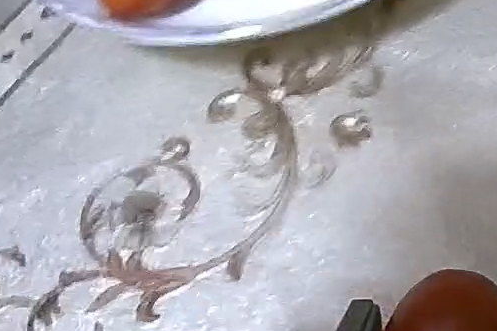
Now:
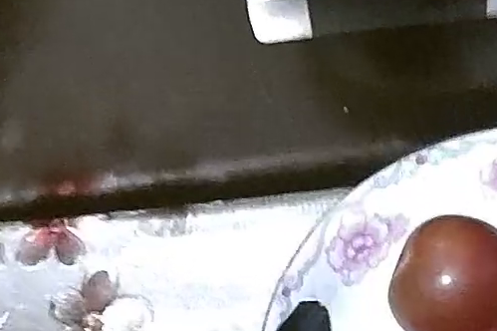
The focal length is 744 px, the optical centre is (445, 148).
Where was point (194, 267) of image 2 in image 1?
out of view
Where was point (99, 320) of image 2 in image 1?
out of view
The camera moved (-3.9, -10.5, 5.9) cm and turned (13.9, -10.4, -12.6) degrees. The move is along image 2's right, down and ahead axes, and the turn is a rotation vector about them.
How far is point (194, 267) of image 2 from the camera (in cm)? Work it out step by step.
In image 1: out of view, so can't triangulate
Depth: about 25.8 cm
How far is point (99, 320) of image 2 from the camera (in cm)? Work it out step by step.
In image 1: out of view, so can't triangulate
Depth: about 24.1 cm
